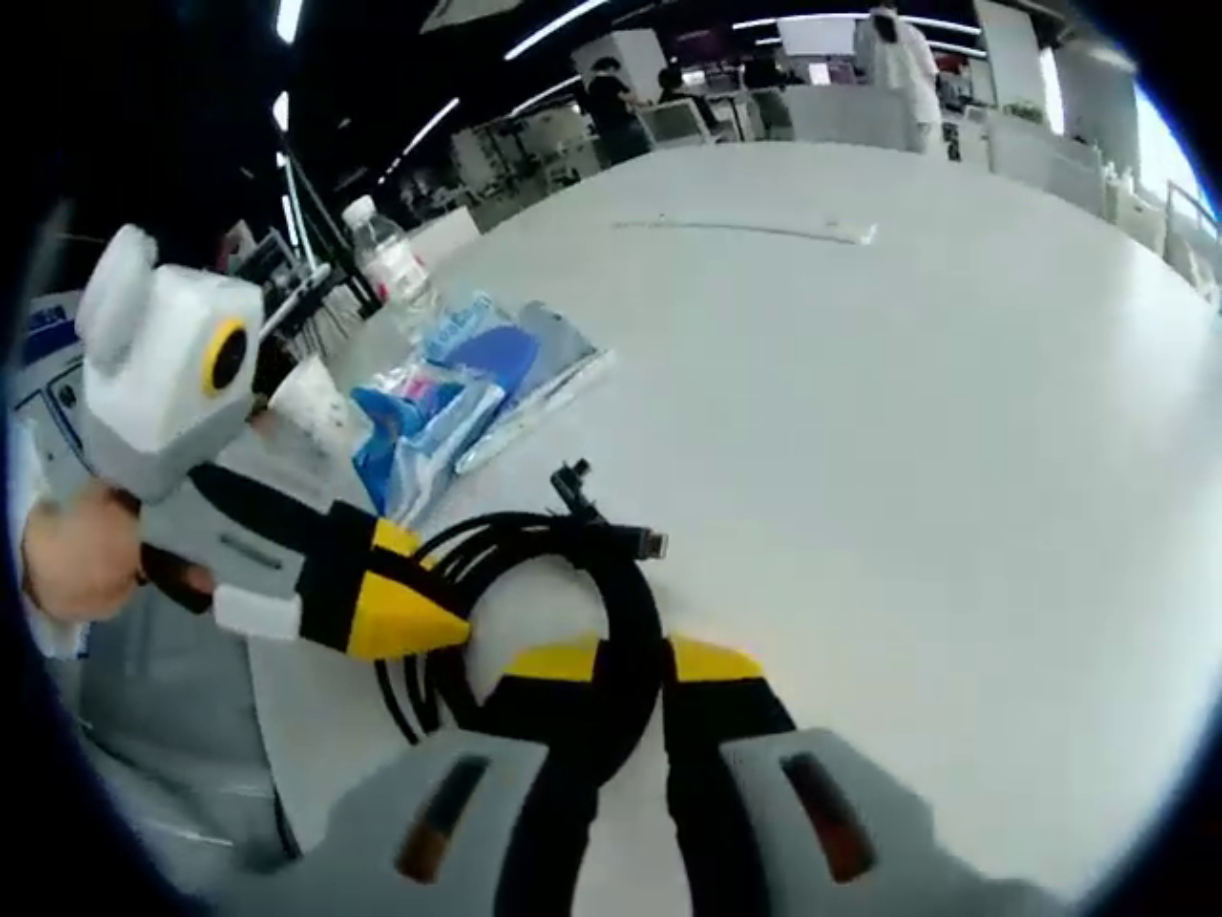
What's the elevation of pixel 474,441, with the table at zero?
1.6 cm.

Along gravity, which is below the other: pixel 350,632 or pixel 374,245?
Pixel 350,632.

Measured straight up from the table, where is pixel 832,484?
0.0 cm.

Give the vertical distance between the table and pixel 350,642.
5.1 cm.

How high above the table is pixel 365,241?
13.3 cm.

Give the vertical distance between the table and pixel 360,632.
5.0 cm.

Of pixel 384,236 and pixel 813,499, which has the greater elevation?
Pixel 384,236.

